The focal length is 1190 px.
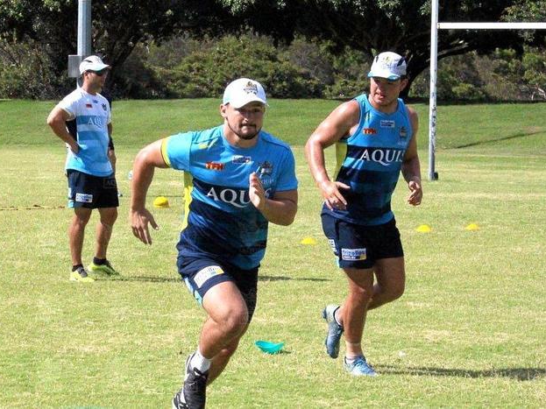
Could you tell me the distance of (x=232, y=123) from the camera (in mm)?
5879

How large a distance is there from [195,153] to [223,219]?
1.21 ft

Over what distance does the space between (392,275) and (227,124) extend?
6.06 ft

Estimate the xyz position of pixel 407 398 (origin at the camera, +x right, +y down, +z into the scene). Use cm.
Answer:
(75, 108, 662)

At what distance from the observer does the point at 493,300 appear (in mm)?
10023

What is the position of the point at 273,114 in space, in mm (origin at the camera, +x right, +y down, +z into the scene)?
(0, -3498, 45938)

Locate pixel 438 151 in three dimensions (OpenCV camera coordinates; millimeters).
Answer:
(5161, -1666, 36936)

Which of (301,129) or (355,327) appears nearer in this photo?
(355,327)

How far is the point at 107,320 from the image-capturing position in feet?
29.2

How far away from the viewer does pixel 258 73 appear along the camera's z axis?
6575cm

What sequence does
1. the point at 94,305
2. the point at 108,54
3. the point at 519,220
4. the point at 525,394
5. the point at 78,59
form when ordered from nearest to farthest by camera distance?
the point at 525,394
the point at 94,305
the point at 519,220
the point at 78,59
the point at 108,54

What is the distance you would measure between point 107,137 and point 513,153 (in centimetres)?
2594

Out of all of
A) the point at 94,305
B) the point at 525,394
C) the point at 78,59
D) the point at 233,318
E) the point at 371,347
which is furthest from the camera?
the point at 78,59

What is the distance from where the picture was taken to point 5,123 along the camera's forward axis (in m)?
44.3

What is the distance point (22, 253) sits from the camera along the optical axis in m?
12.7

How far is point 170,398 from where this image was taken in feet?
21.4

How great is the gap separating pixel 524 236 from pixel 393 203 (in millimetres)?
4512

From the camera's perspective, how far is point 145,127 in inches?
1718

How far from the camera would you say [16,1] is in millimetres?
47598

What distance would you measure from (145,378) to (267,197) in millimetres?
1610

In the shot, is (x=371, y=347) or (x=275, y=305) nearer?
(x=371, y=347)

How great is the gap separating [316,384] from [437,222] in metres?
9.50

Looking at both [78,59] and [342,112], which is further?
[78,59]
